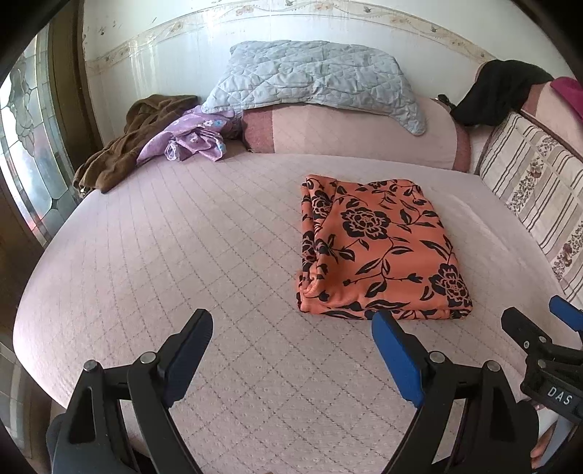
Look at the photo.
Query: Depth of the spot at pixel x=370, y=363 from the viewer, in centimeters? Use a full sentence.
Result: Measured from the camera, the spot at pixel x=370, y=363 is 22.1 centimeters away.
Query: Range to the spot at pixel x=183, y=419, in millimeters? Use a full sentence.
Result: The depth of the spot at pixel x=183, y=419 is 169 millimeters.
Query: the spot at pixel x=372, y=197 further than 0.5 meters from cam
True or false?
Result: false
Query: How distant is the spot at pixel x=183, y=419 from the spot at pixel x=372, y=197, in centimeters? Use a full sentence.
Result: The spot at pixel x=183, y=419 lies at a distance from the spot at pixel x=372, y=197 of about 41.5 centimeters.
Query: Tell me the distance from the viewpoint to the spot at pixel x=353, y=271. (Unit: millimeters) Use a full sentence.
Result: The camera is separated from the spot at pixel x=353, y=271 by 257 millimeters.
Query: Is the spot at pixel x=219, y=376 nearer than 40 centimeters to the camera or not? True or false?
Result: true
